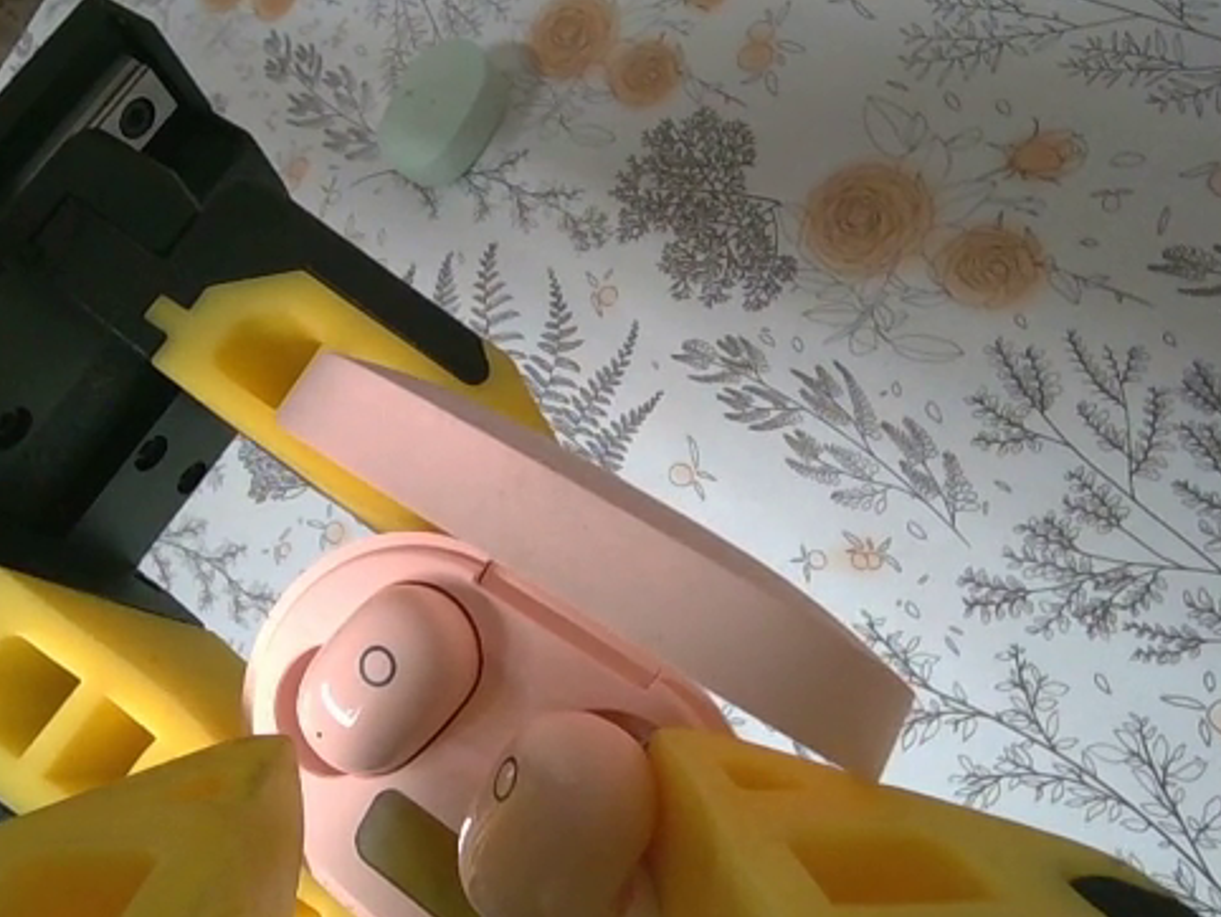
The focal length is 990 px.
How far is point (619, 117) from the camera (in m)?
0.38
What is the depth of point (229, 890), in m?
0.07
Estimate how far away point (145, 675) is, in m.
0.11
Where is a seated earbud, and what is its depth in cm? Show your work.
Position in the image: (393, 677)
Edge pixels: (315, 753), (460, 608)
Size in the image = √((460 − 315)² + (753 − 608)²) = 205 px
Actual size ≈ 2.1 cm
Distance = focal length × actual size ÷ size in the image = 990 × 2.1 ÷ 205 = 10.1 cm
